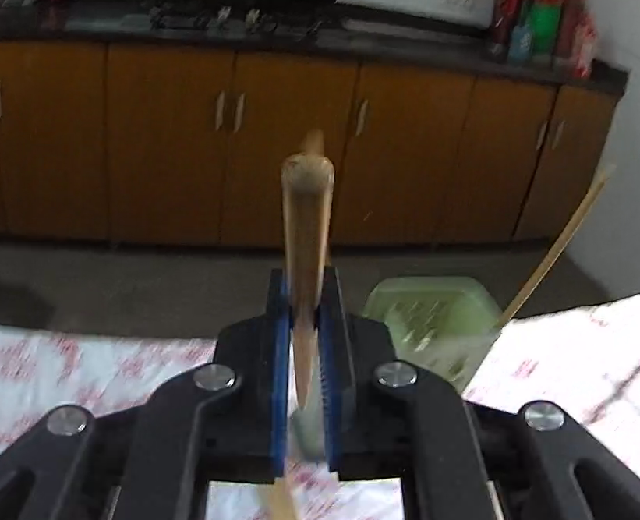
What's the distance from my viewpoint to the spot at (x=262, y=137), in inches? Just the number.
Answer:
55.7
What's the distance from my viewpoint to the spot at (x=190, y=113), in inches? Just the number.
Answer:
51.9
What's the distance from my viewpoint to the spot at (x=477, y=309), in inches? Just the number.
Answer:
14.0
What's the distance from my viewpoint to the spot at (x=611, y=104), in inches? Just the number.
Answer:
64.9
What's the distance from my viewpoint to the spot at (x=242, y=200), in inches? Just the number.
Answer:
60.0
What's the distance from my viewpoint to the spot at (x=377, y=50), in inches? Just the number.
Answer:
53.9
